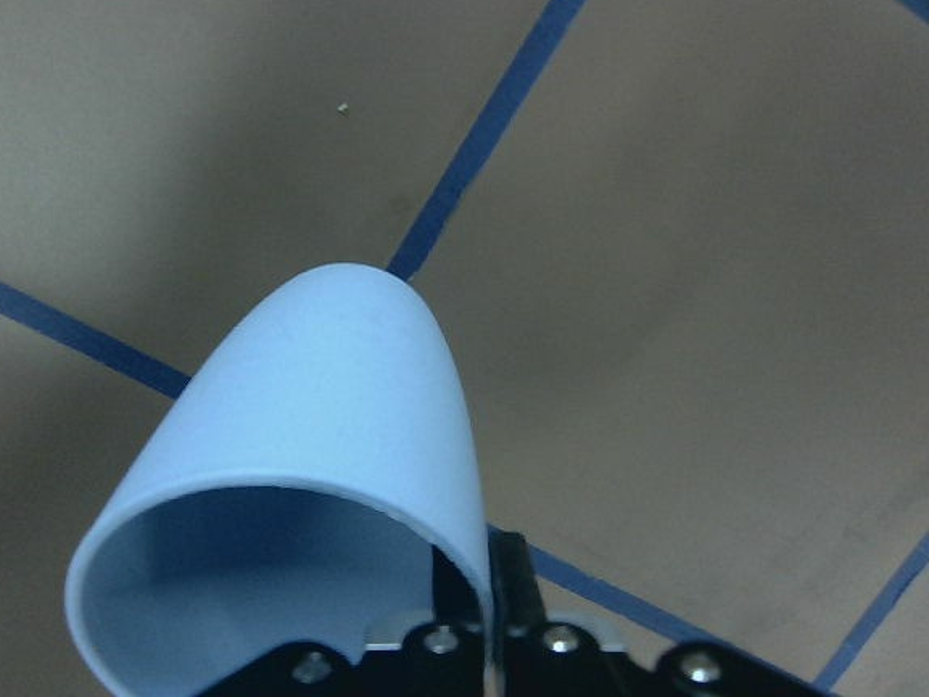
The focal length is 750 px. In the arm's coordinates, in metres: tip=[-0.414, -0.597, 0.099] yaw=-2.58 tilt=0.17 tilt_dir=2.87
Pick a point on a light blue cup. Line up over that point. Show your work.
Light blue cup: pixel (287, 499)
Where the gripper would land: (420, 405)
Offset right in the image ~ -0.043 m
Offset up in the image ~ -0.003 m
Image right, in the arm's axes = (cos(yaw), sin(yaw)) = (cos(-2.58), sin(-2.58)) = (-0.846, -0.533)
Image up, in the arm's axes = (-sin(yaw), cos(yaw)) = (0.533, -0.846)
Move = offset right * image right + offset up * image up = -0.043 * (-0.846, -0.533) + (-0.003) * (0.533, -0.846) = (0.035, 0.025) m
New position = tip + move = (-0.414, -0.597) + (0.035, 0.025) = (-0.379, -0.572) m
Length of the move = sqrt(0.035**2 + 0.025**2) = 0.043 m
Lined up before the move (within 0.02 m)? 0.043 >= 0.02, so no
